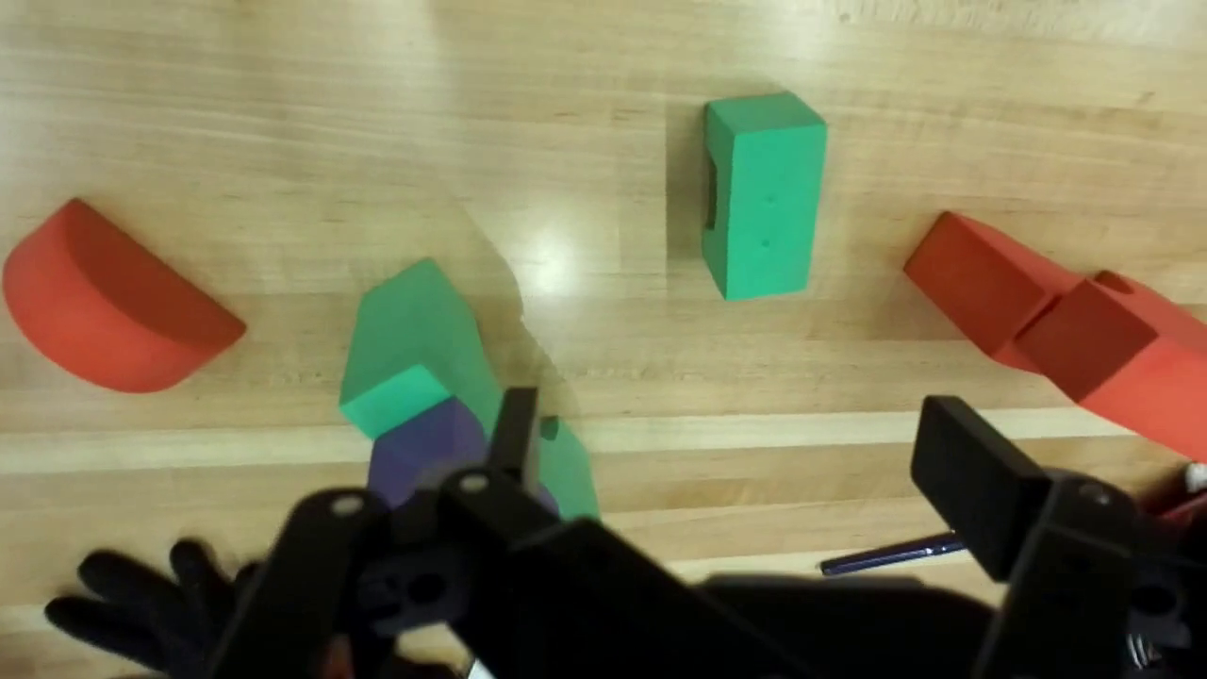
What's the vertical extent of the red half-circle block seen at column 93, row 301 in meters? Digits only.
0.042
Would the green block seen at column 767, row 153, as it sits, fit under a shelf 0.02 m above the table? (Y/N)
N
